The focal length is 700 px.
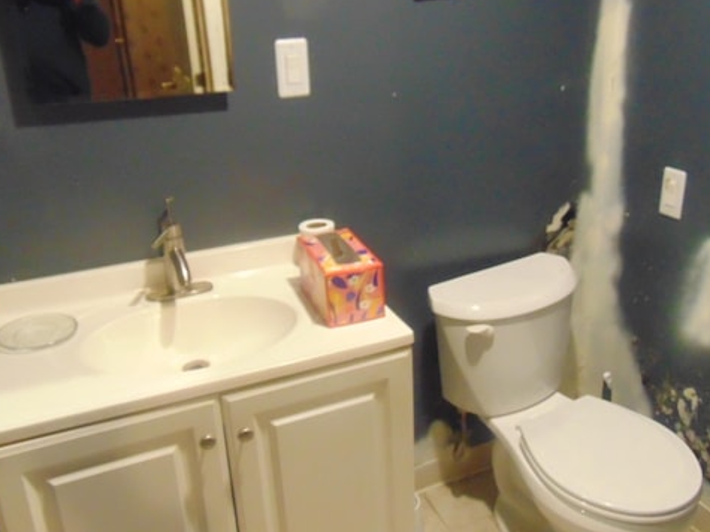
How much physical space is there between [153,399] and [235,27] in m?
0.78

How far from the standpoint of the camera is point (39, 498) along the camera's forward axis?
4.06 feet

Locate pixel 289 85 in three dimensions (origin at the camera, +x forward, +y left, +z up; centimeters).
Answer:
(156, 15, 40)

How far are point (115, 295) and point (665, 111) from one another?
137cm

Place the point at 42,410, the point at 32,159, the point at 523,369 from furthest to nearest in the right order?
the point at 523,369 > the point at 32,159 > the point at 42,410

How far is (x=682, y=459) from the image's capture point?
150 centimetres

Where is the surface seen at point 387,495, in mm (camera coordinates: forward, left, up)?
(1528, -72, -497)

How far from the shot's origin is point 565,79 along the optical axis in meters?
1.82

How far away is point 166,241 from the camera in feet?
4.93

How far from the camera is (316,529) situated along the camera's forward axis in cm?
148

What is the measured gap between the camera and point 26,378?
1281 millimetres

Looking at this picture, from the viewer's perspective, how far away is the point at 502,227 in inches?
74.9

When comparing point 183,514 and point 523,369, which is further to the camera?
point 523,369

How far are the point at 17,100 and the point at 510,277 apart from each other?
46.7 inches

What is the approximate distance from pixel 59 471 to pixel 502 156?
1254mm

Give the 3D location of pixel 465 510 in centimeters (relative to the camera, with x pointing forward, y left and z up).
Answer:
(200, -32, -69)

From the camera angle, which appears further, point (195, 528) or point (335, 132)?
point (335, 132)

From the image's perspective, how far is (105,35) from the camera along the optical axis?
1.41 metres

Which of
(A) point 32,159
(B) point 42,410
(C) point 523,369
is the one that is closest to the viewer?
(B) point 42,410

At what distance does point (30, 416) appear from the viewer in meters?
1.19

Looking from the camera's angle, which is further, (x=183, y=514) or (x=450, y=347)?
(x=450, y=347)

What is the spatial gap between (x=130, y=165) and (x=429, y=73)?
0.72 metres

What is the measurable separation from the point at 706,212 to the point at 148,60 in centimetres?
130
